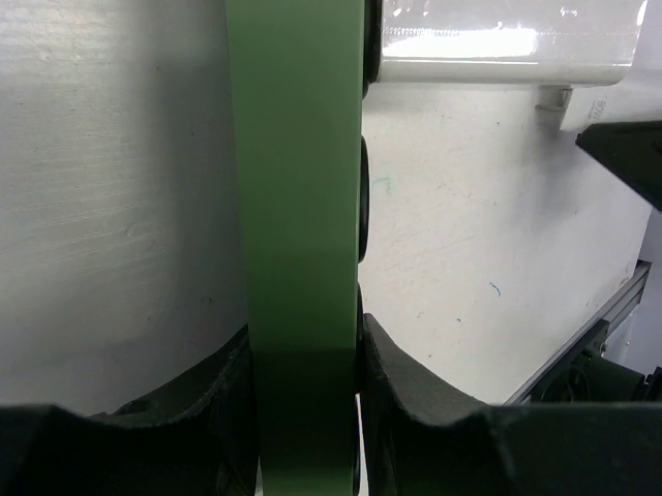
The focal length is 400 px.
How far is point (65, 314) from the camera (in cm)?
10.7
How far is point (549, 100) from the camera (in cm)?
25.9
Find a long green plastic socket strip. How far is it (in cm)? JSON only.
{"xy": [295, 49], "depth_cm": 8.3}
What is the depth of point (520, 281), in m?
0.311
